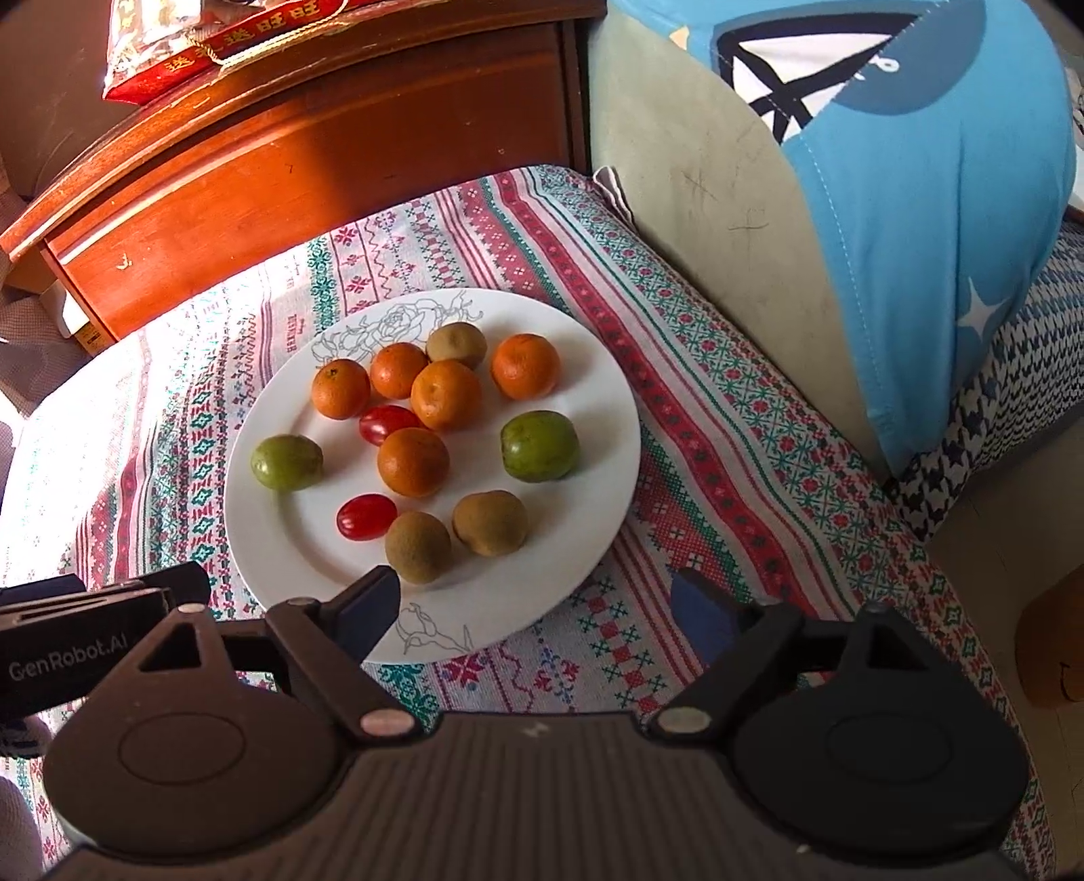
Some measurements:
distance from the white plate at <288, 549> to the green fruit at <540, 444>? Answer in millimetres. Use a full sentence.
The distance of the white plate at <288, 549> from the green fruit at <540, 444> is about 123 mm.

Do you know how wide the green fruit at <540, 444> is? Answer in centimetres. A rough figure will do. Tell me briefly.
For the green fruit at <540, 444>, the width is 3 cm.

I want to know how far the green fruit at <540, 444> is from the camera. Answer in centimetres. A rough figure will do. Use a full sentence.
The distance from the camera to the green fruit at <540, 444> is 20 cm.

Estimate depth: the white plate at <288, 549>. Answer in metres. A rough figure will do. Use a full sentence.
In this image, the depth of the white plate at <288, 549> is roughly 0.21 m.

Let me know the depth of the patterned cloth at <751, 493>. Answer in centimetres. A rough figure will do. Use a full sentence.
In camera coordinates, the patterned cloth at <751, 493> has a depth of 20 cm.

